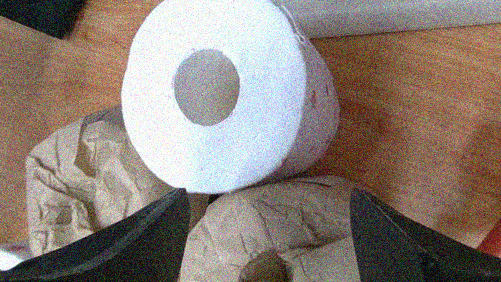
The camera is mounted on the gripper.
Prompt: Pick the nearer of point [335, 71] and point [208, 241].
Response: Point [208, 241].

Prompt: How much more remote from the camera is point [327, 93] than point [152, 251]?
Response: 11.6 cm.

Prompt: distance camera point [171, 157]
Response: 19.0 cm.

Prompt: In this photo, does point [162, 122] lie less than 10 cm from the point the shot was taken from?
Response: No.

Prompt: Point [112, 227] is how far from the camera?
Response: 10.3 cm.

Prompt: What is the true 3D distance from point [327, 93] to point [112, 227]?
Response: 15.7 cm.

